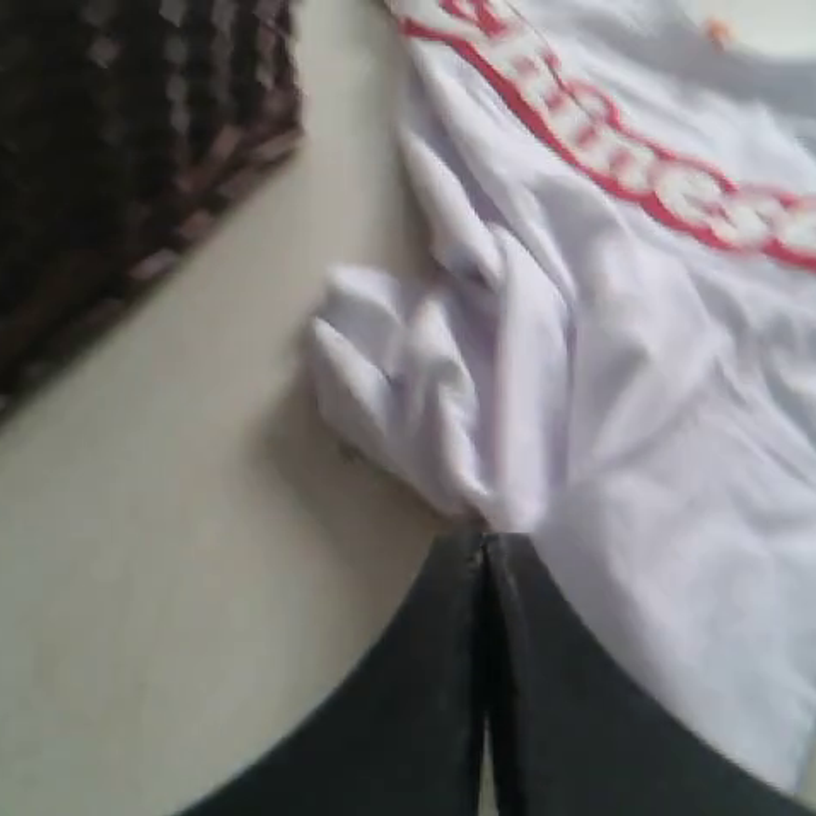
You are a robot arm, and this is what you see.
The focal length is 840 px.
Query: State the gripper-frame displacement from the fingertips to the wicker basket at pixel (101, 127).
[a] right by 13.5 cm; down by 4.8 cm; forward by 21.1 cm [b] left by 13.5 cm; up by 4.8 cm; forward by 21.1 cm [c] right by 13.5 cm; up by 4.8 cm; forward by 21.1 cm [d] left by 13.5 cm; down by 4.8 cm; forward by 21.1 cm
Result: b
